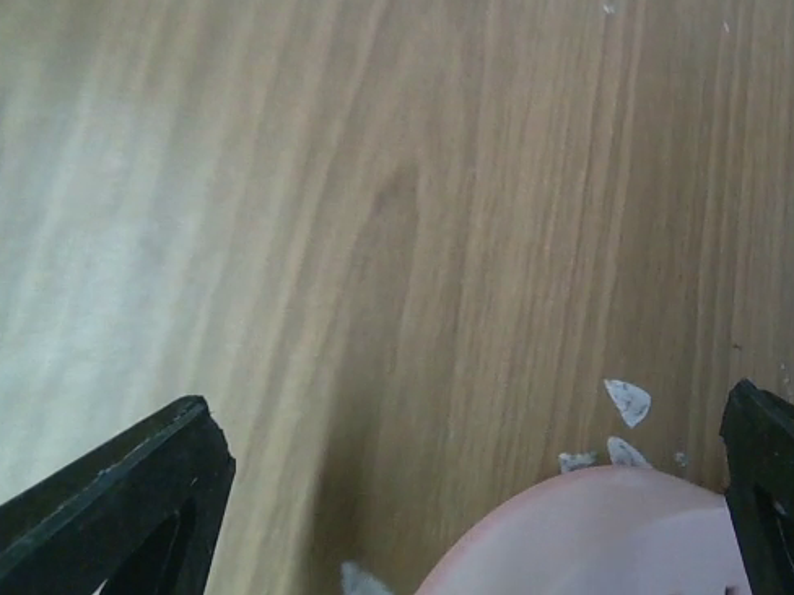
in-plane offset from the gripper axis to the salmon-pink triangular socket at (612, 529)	2.6 centimetres to the right, 3.7 centimetres down
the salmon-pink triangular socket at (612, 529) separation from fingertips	4.7 centimetres
